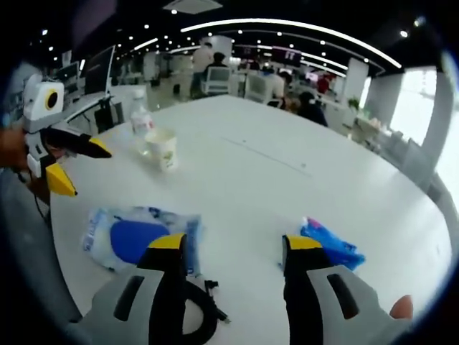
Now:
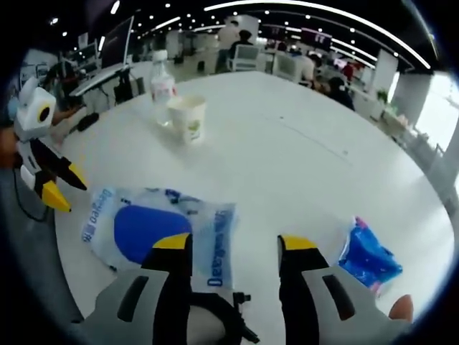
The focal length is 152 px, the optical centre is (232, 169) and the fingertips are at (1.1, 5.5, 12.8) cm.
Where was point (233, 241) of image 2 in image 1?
[200, 242]
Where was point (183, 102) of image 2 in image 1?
[158, 137]
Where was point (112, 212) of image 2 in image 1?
[107, 226]
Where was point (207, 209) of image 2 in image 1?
[181, 220]
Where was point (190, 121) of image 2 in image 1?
[164, 152]
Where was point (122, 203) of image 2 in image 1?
[115, 219]
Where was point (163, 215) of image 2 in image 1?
[148, 226]
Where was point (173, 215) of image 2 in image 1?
[156, 226]
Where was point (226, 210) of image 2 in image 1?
[194, 220]
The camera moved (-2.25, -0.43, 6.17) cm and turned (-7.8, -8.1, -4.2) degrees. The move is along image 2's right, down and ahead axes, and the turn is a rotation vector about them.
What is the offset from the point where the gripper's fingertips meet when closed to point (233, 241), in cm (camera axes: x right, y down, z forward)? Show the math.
In image 1: (200, 242)
Lens distortion: too large to triangulate
Estimated depth ≈ 16.5 cm
Right of the camera ≈ 0.1 cm
Down from the camera ≈ 8.4 cm
Offset = (right, down, depth) - fingertips = (0.1, 8.4, 16.5) - (1.1, 5.5, 12.8) = (-1.0, 2.9, 3.7) cm
Is that point where the fingertips would close? no
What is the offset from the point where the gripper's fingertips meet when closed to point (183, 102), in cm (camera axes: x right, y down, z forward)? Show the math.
In image 1: (158, 137)
Lens distortion: significant, but it mostly cancels in the depth
Corrected for the turn = (158, 137) rotated by (7.8, 8.1, 4.2) degrees = (184, 113)
Parallax in y = 113 - 102 = 11 px
Pixels from centre = 113 - 169 = -56 px
Depth = (focal length · move down - pixels from centre · move ahead) / parallax = (152 · (-0.43) - (-56) · 6.17) / 11 = (-65.36 - (-345.52)) / 11 = 280.16 / 11 = 25.5 cm
Right of the camera ≈ -9.0 cm
Down from the camera ≈ -12.5 cm
Offset = (right, down, depth) - fingertips = (-9.0, -12.5, 25.5) - (1.1, 5.5, 12.8) = (-10.1, -18.0, 12.7) cm
Is that point where the fingertips would close? no
